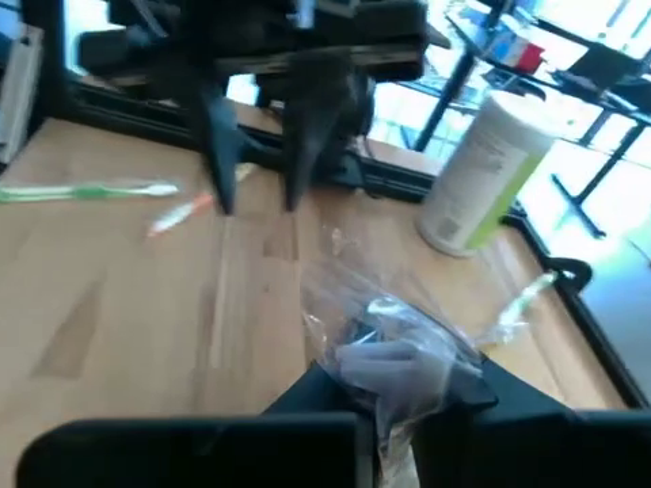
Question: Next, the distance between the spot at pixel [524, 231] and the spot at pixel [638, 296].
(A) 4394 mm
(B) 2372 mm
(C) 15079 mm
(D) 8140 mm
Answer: B

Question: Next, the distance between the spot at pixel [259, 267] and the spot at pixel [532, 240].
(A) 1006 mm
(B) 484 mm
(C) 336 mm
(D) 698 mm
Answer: B

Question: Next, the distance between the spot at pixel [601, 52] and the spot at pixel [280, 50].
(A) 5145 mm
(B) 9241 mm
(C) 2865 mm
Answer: C

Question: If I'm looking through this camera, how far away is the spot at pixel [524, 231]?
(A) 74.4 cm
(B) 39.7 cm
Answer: A

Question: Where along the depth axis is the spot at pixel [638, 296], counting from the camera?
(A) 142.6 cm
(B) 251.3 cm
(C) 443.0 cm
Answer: B

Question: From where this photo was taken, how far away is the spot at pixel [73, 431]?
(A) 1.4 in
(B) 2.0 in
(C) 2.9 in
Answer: A

